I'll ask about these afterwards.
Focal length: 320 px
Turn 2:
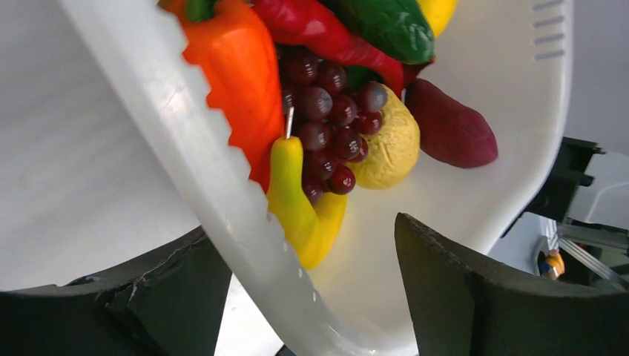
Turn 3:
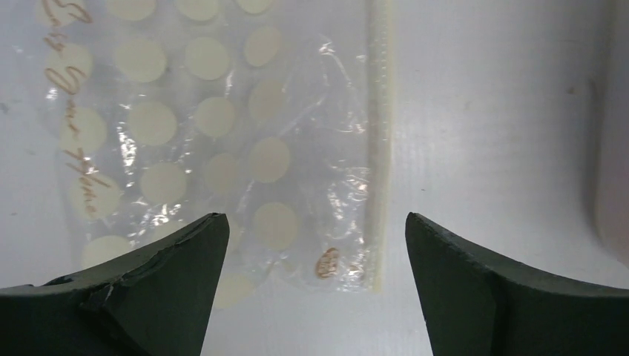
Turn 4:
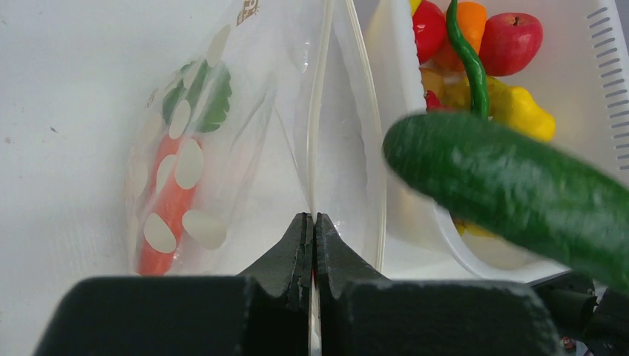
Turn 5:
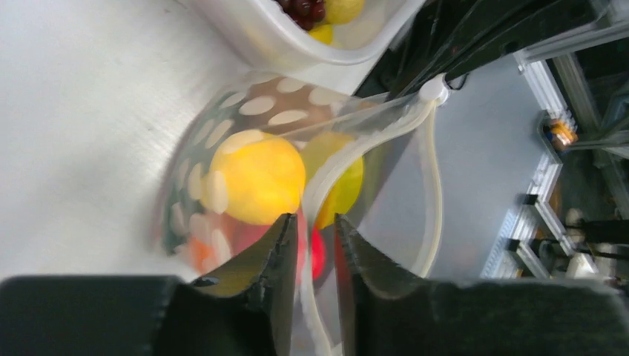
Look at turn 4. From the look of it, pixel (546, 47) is 0.399 meters from the camera.
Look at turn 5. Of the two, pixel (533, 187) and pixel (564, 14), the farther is pixel (533, 187).
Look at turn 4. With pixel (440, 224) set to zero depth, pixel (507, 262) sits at 0.054 meters.
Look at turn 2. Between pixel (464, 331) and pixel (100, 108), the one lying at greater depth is pixel (100, 108).
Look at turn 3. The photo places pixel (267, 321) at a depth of 0.282 meters.
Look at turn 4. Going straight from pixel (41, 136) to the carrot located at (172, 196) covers 0.140 meters.
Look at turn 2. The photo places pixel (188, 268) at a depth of 0.098 meters.
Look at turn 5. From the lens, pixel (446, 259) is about 0.608 meters away.
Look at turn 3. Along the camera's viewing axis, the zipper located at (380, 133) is 0.257 meters out.
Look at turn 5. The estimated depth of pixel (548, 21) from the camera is 0.179 meters.
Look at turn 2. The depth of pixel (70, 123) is 0.180 meters.
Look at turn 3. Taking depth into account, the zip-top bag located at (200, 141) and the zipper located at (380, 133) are 0.139 meters apart.
